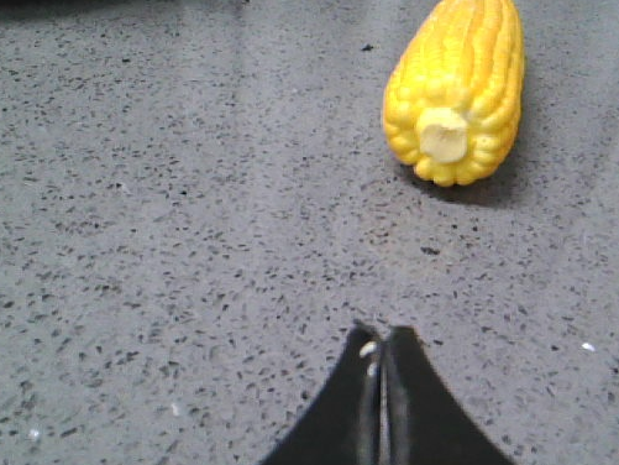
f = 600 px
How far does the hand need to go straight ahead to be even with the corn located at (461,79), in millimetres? Approximately 113 mm
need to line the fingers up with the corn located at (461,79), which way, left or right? Right
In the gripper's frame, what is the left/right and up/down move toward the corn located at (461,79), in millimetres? 27 mm to the right; 37 mm up
